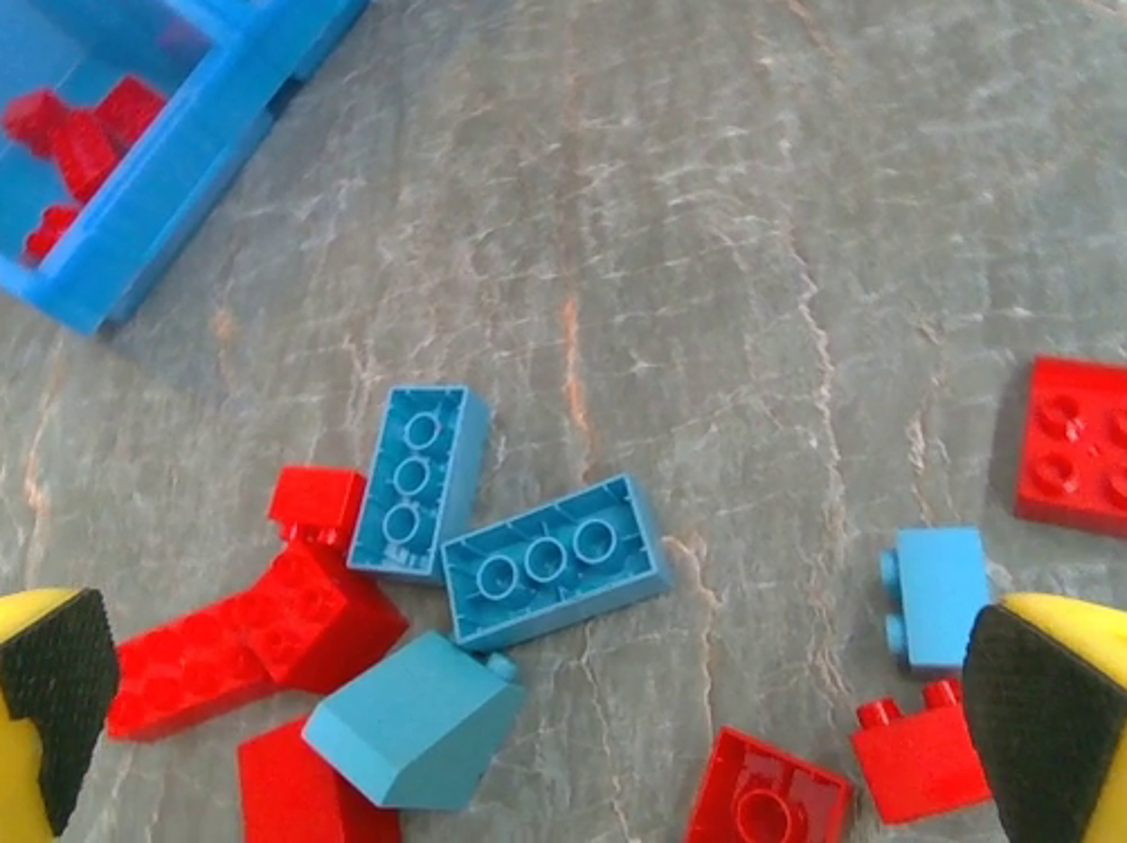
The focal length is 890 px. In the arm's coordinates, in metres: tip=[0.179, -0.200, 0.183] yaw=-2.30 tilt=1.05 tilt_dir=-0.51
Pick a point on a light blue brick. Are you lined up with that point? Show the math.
Light blue brick: pixel (581, 556)
Spot straight below the gripper: (773, 755)
Gap right in the image ≈ -0.048 m
Gap up in the image ≈ 0.055 m
Image right, in the arm's axes = (cos(yaw), sin(yaw)) = (cos(-2.30), sin(-2.30)) = (-0.666, -0.746)
Image up, in the arm's axes = (-sin(yaw), cos(yaw)) = (0.746, -0.666)
Move = gap right * image right + gap up * image up = -0.048 * (-0.666, -0.746) + 0.055 * (0.746, -0.666) = (0.073, -0.001) m
New position = tip + move = (0.179, -0.200) + (0.073, -0.001) = (0.252, -0.201) m
Distance to move = sqrt(0.073^2 + (-0.001)^2) = 0.073 m
Lined up (within 0.02 m)? 0.073 >= 0.02, so no
